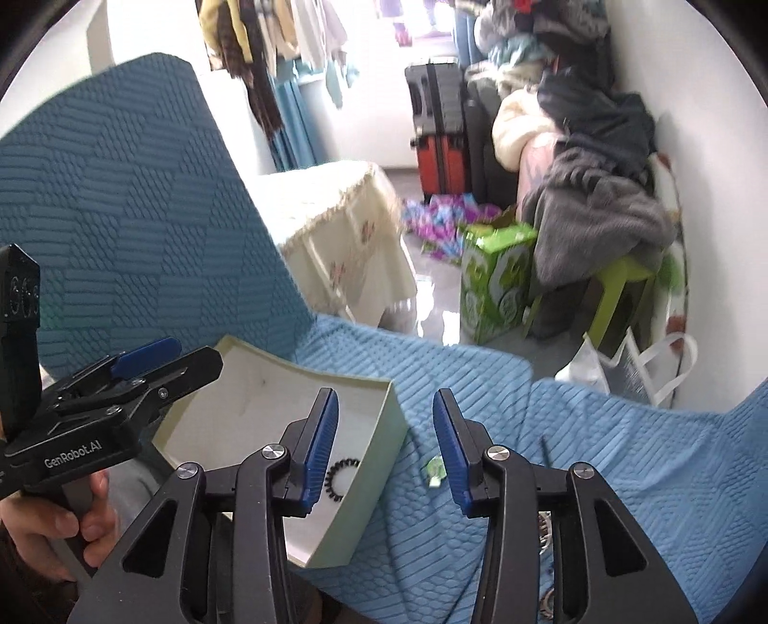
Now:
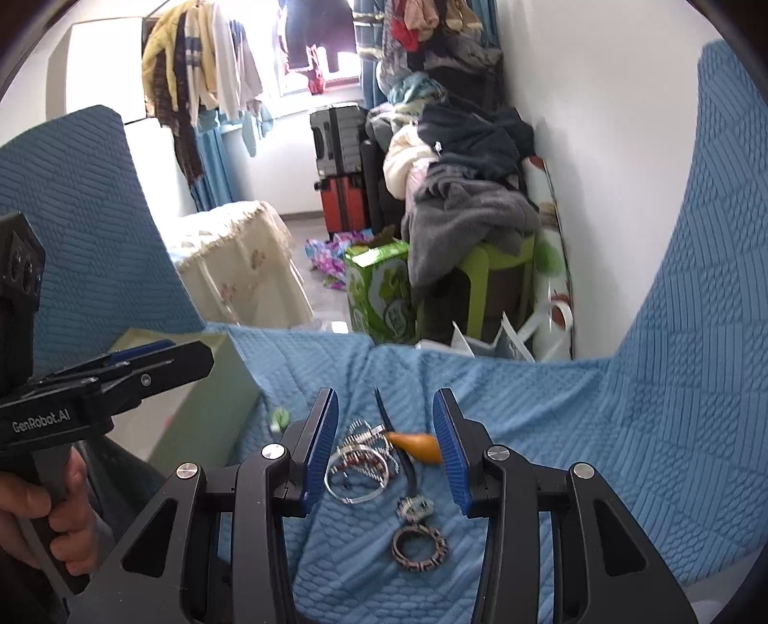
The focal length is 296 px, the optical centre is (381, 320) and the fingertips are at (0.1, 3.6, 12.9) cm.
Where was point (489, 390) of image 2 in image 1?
[636, 442]
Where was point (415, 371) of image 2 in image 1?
[579, 417]
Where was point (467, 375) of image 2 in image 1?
[620, 423]
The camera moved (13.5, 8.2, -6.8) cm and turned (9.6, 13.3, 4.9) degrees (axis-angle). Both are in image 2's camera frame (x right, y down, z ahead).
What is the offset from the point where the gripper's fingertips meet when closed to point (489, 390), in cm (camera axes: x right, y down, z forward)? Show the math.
Same point in image 1: (636, 442)
Lens distortion: too large to triangulate
Depth by eye: about 35.0 cm
Right of the camera: about 13.8 cm
Down from the camera: about 8.8 cm
From the fingertips = (right, down, depth) - fingertips = (13.8, 8.8, 35.0) - (0.1, 3.6, 12.9) = (13.7, 5.2, 22.1) cm
Is that point where the fingertips would close? no
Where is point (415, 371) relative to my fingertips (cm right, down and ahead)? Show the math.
Same point in image 1: (579, 417)
Lens distortion: too large to triangulate
Depth by eye: about 37.3 cm
Right of the camera: about 4.5 cm
Down from the camera: about 6.6 cm
From the fingertips = (right, down, depth) - fingertips = (4.5, 6.6, 37.3) - (0.1, 3.6, 12.9) = (4.4, 3.0, 24.4) cm
Is that point where the fingertips would close? no
